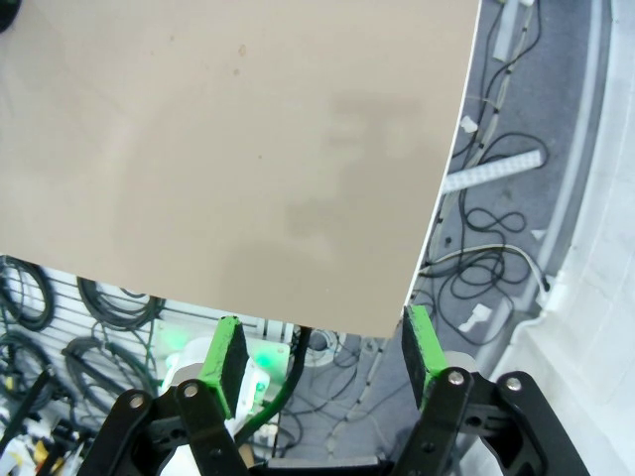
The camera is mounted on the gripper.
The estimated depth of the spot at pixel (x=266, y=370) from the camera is 603 mm.
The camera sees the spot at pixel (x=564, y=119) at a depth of 1031 mm.
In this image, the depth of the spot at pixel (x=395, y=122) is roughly 339 mm.
